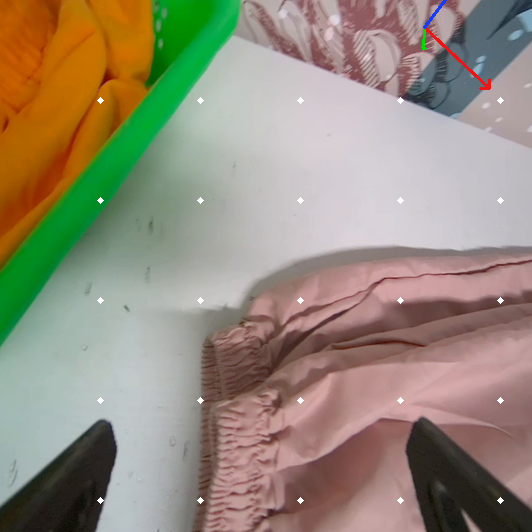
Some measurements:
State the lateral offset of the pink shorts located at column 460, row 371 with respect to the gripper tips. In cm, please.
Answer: 16.2 right
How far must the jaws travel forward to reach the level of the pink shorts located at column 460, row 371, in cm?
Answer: 11.5
